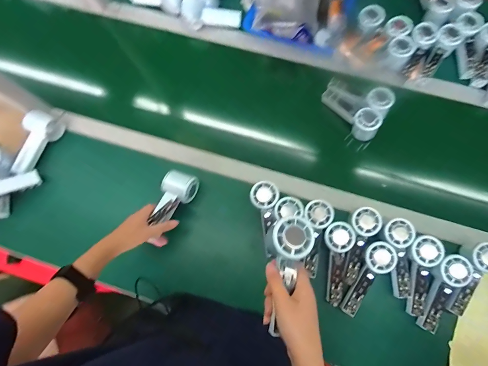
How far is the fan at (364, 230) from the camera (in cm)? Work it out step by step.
Edges: (359, 208), (351, 285)
True size: about 15.4 cm
Size in the image = sqrt((359 - 351)^2 + (285 - 208)^2) = 77 px
Focal length: about 290 px
Depth = focal length * true size / size in the image = 290 * 15.4 / 77 = 58.0 cm
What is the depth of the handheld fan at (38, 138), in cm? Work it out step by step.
Edges: (57, 119), (11, 172)
True size: about 16.1 cm
Size in the image = sqrt((57 - 11)^2 + (172 - 119)^2) = 70 px
Depth = focal length * true size / size in the image = 290 * 16.1 / 70 = 66.7 cm
